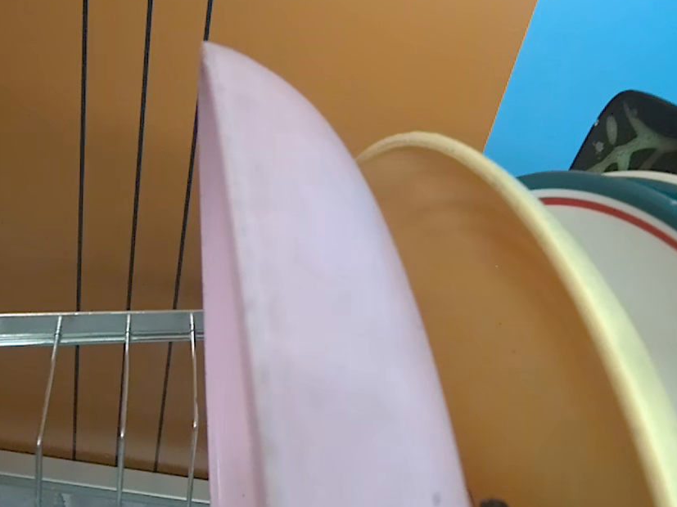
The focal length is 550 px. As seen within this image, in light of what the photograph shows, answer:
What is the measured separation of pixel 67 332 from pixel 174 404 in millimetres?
327

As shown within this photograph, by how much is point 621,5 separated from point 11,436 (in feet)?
2.033

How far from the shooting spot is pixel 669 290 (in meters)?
0.125

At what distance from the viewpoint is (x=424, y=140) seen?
0.110 meters

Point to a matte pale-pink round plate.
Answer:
(318, 376)

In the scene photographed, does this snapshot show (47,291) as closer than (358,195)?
No

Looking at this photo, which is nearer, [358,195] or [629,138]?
[358,195]

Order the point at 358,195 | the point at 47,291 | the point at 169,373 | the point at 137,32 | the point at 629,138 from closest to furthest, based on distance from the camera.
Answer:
1. the point at 358,195
2. the point at 629,138
3. the point at 137,32
4. the point at 47,291
5. the point at 169,373

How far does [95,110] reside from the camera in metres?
0.408

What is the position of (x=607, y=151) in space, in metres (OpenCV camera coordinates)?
(0.109, -0.039, 0.206)

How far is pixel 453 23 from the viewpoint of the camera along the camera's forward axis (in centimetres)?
35.2

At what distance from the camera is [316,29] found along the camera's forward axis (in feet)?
1.193

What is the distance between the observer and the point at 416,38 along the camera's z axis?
36.0cm

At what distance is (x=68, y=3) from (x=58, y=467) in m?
0.388

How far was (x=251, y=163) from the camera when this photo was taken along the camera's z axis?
0.084 m

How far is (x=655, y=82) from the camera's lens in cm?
35.8

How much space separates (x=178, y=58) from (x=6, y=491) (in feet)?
1.244

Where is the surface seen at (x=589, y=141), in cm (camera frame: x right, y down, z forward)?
(10.4, -4.4, 21.1)
